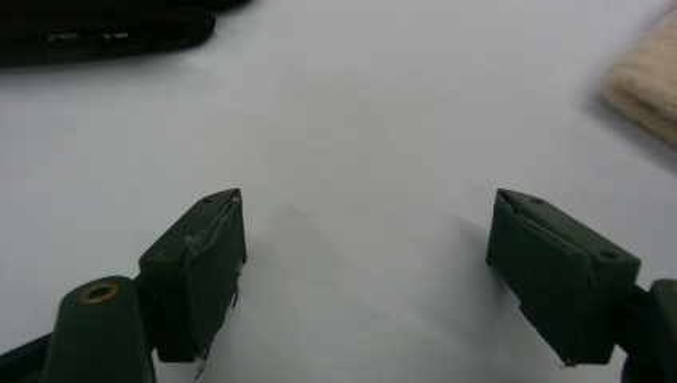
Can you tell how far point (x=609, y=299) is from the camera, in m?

0.060 m.

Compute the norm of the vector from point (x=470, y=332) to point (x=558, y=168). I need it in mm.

68 mm.

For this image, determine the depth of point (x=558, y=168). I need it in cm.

12.2 cm.

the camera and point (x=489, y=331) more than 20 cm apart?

No.

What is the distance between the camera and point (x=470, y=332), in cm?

9.7 cm.

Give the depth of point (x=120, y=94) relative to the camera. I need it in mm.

139 mm.

